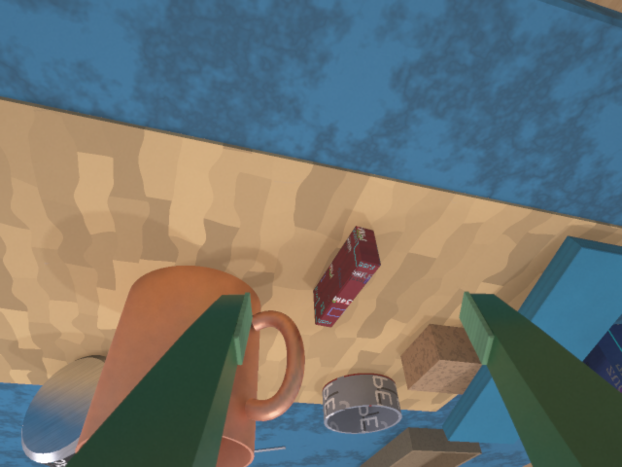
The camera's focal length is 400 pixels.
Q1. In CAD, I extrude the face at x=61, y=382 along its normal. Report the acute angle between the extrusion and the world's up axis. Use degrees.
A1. 90 deg

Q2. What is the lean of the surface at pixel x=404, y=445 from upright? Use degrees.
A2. 0 deg

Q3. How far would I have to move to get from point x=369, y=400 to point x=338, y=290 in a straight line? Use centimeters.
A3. 16.1 centimetres

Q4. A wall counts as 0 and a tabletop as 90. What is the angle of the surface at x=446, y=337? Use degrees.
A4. 0 deg

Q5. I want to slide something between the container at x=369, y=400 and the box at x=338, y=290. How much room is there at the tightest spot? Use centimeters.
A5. 12.5 centimetres

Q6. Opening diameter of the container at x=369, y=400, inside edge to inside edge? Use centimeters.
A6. 6.4 centimetres

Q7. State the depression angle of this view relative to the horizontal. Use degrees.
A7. 44 deg

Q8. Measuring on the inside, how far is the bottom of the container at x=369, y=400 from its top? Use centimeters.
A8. 2.6 centimetres

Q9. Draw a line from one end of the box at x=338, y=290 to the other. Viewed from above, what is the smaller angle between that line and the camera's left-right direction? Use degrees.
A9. 68 deg

